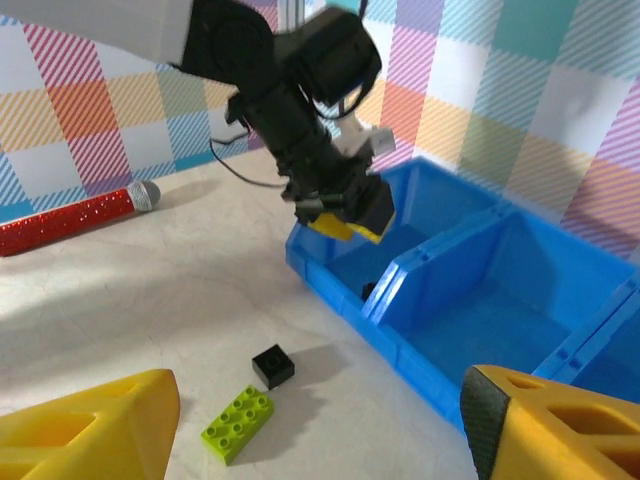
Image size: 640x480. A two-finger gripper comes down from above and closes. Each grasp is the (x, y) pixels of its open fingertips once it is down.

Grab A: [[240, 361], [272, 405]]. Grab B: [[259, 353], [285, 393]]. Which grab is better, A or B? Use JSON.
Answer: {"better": "B", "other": "blocked"}

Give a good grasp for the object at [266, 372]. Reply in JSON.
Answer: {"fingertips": [[259, 346], [291, 398]]}

